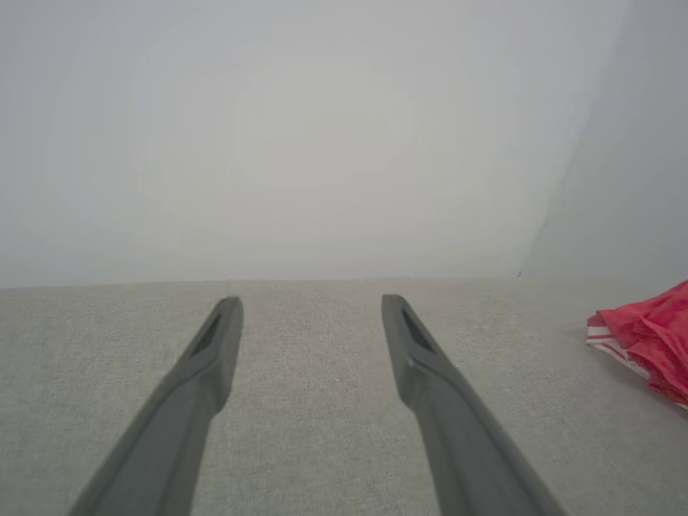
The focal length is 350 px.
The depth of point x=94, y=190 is 43.0 cm.
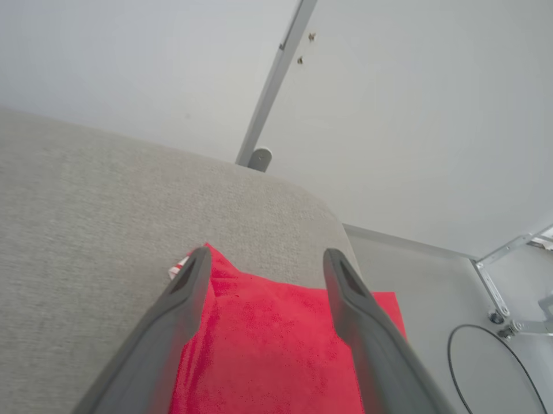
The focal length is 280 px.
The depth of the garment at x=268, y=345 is 20.1 cm.
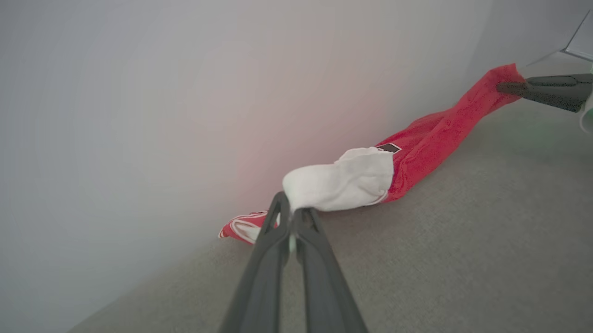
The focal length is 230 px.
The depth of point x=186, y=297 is 24.3 cm.
